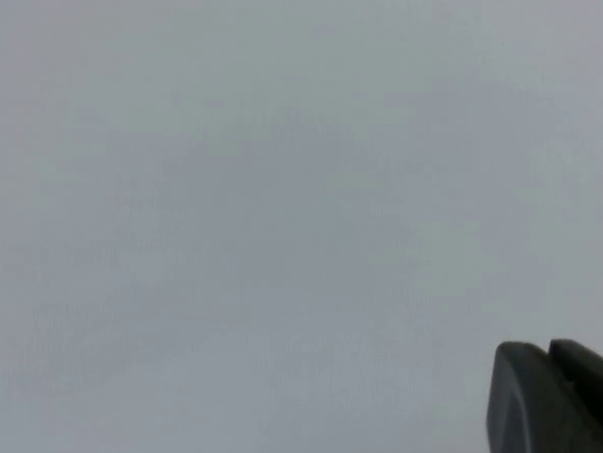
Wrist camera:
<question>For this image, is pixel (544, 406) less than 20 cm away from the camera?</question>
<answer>yes</answer>
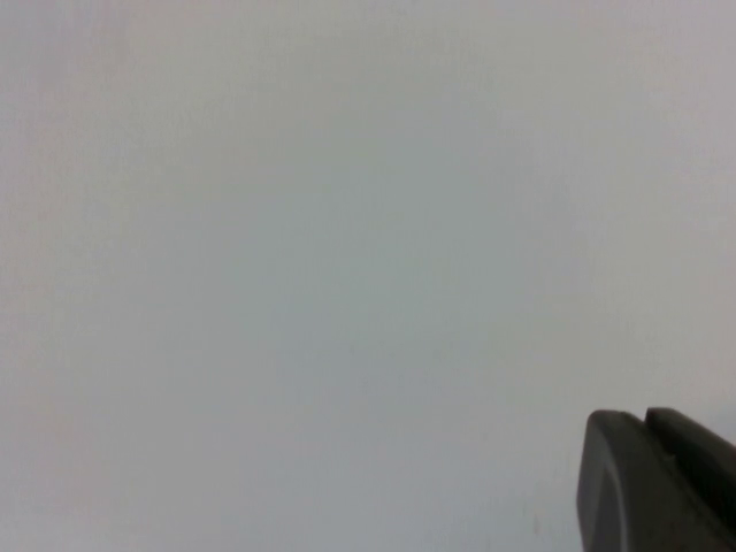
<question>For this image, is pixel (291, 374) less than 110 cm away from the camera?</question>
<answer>yes</answer>
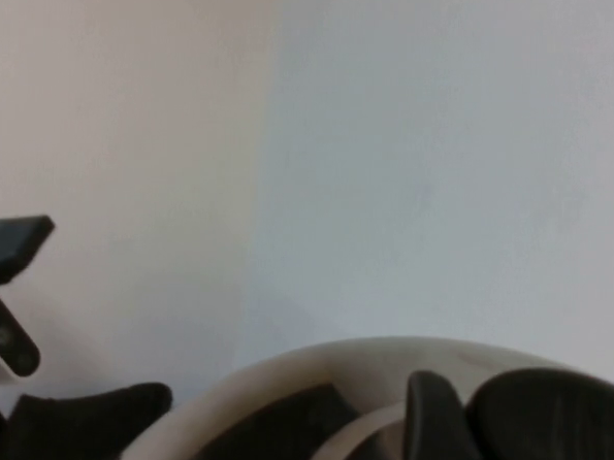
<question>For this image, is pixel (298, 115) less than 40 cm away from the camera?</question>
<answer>no</answer>
